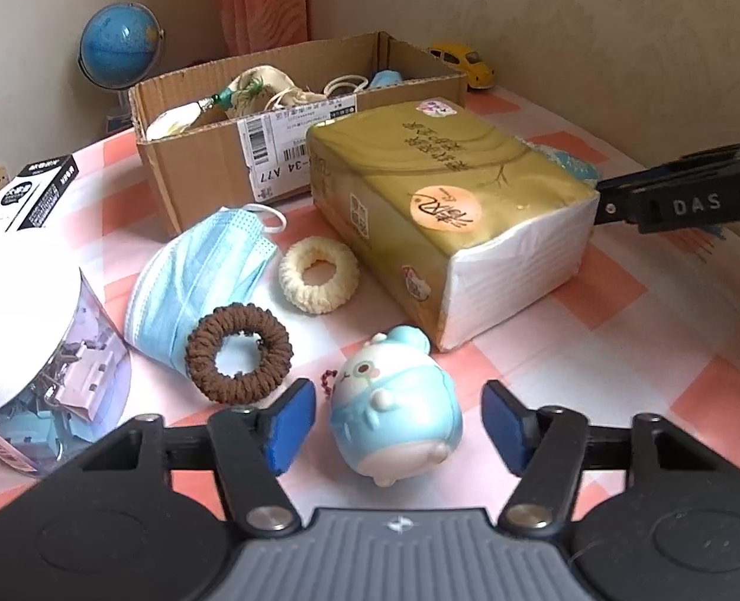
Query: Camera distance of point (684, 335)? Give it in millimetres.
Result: I'd estimate 195 millimetres.
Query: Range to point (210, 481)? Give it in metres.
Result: Maybe 0.159 metres.
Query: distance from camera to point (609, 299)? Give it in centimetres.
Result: It's roughly 21.6 centimetres from the lens.
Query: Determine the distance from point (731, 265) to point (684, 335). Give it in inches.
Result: It comes to 3.8 inches.
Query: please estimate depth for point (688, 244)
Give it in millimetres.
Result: About 244 millimetres.
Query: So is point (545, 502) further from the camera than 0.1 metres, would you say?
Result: nope
